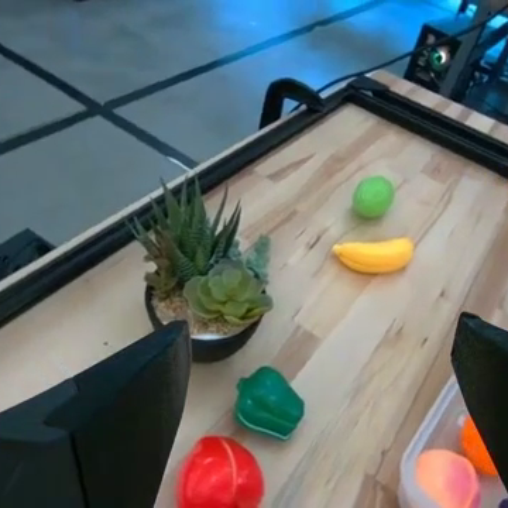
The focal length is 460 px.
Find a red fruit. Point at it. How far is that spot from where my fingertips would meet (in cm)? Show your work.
Where the fingertips would meet: pixel (318, 338), depth ≈ 11.0 cm
Red fruit: pixel (220, 477), depth ≈ 29.5 cm
Ahead = object depth - fingertip depth = 29.5 - 11.0 = 18.5 cm
Right of the fingertips ≈ -4.6 cm
Down from the fingertips ≈ 12.3 cm
Straight-line distance = √(ahead² + right² + down²) = √(18.5² + (-4.6)² + 12.3²) = 22.7 cm
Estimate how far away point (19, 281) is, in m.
0.41
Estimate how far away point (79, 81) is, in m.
2.40
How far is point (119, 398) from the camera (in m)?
0.07
